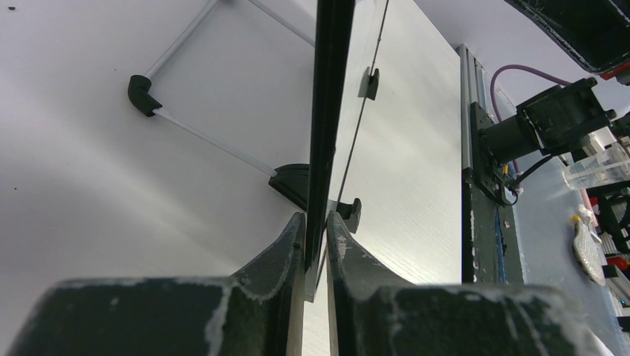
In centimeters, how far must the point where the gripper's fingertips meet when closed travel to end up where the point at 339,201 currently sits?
11.2

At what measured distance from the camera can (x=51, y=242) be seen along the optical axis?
13.8 centimetres

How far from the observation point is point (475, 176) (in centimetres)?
44.1

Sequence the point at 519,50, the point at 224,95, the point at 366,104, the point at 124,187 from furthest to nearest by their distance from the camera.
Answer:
1. the point at 519,50
2. the point at 366,104
3. the point at 224,95
4. the point at 124,187

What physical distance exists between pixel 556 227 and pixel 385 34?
495 millimetres

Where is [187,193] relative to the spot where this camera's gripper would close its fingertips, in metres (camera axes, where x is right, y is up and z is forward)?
(-0.074, 0.010, 0.035)

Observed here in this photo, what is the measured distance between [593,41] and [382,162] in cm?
18.3

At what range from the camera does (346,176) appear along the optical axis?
0.279 metres

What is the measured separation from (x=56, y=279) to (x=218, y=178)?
92mm

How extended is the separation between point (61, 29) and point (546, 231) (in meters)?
0.689

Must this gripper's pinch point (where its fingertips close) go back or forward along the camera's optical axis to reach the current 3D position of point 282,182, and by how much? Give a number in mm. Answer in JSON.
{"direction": "forward", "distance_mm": 71}

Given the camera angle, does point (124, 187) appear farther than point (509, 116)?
No

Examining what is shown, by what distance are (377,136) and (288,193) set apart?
148 millimetres

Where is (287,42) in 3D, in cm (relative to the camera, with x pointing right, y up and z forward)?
(-3.0, 12.7, 29.8)

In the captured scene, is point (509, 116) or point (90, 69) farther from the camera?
point (509, 116)

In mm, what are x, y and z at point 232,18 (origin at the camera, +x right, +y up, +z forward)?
(-73, 132, 263)

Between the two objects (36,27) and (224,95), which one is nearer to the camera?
(36,27)

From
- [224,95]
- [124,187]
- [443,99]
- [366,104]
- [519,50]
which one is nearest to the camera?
[124,187]

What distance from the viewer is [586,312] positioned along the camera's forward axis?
0.528 meters

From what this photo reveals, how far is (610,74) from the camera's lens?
0.172 m

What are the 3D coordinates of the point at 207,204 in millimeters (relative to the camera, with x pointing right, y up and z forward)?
(-67, -15, 189)

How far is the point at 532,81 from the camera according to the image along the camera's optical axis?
724 mm

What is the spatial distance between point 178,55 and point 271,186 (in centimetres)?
10.9

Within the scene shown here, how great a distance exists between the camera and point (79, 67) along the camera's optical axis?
17.3 centimetres

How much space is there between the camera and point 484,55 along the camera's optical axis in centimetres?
70.5

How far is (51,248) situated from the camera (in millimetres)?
137

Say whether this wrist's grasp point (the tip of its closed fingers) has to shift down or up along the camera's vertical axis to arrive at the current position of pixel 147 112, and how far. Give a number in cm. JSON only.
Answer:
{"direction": "up", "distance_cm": 5.7}
